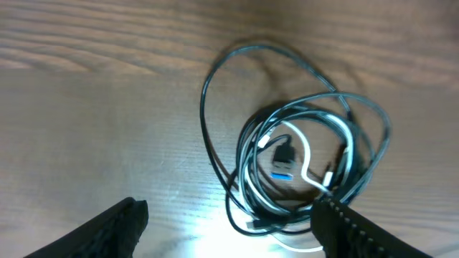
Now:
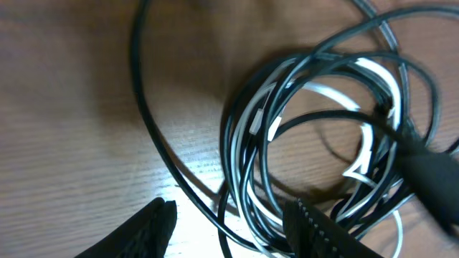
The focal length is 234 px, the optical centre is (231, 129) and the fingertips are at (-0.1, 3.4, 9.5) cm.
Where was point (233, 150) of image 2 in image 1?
[243, 151]
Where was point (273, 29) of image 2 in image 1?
[277, 91]
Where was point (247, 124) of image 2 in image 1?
[252, 137]
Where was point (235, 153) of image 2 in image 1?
[244, 153]
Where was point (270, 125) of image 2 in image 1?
[259, 139]
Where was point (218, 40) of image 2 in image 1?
[246, 92]
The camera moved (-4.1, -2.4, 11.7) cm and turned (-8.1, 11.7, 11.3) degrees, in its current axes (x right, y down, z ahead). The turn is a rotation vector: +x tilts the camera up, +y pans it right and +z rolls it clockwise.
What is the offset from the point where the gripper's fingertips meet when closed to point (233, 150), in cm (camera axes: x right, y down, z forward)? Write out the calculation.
Same point in image 1: (243, 151)
Lens distortion: small
With the camera's turn undone = (243, 151) rotated by (8.1, -11.7, -11.3) degrees = (196, 120)
Shift in x = 196 − 233 = -37 px
Pixels from centre = 196 − 231 = -35 px
Depth = (focal length × move right − pixels from centre × move ahead) ÷ shift = (234 × (-4.1) − (-35) × 11.7) ÷ (-37) = (-959.4 − (-409.5)) ÷ (-37) = -549.9 ÷ (-37) = 14.9 cm
Right of the camera = (x − centre x) × depth ÷ focal length = (233 − 231) × 14.9 ÷ 234 = 0.1 cm
Down from the camera = (y − centre y) × depth ÷ focal length = (150 − 129) × 14.9 ÷ 234 = 1.3 cm
Offset = (right, down, depth) − fingertips = (0.1, 1.3, 14.9) − (-0.1, 3.4, 9.5) = (0.2, -2.1, 5.4) cm
Would the fingertips close on that exact spot? no
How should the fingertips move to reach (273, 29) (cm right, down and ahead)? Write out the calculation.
Same point in image 1: (277, 91)
Lens distortion: small
With the camera's turn undone = (277, 91) rotated by (8.1, -11.7, -11.3) degrees = (218, 53)
Shift in x = 218 − 273 = -55 px
Pixels from centre = 218 − 231 = -13 px
Depth = (focal length × move right − pixels from centre × move ahead) ÷ shift = (234 × (-4.1) − (-13) × 11.7) ÷ (-55) = (-959.4 − (-152.1)) ÷ (-55) = -807.3 ÷ (-55) = 14.7 cm
Right of the camera = (x − centre x) × depth ÷ focal length = (273 − 231) × 14.7 ÷ 234 = 2.6 cm
Down from the camera = (y − centre y) × depth ÷ focal length = (29 − 129) × 14.7 ÷ 234 = -6.3 cm
Offset = (right, down, depth) − fingertips = (2.6, -6.3, 14.7) − (-0.1, 3.4, 9.5) = (2.7, -9.7, 5.2) cm
Would the fingertips close on that exact spot? no
